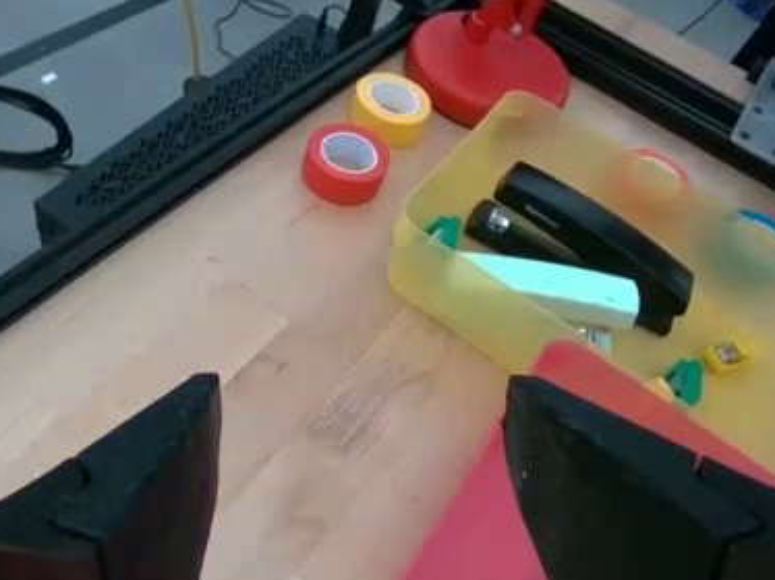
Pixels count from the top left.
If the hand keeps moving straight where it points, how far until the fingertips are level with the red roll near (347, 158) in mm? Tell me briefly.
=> Around 400 millimeters forward.
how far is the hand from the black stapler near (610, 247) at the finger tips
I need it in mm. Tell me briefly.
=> 382 millimeters, roughly.
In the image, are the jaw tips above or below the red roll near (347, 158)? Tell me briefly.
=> The jaw tips appear below the red roll near (347, 158) in the image.
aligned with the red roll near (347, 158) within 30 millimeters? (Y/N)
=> N
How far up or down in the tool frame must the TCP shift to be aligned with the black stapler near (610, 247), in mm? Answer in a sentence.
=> Go 74 millimeters down.
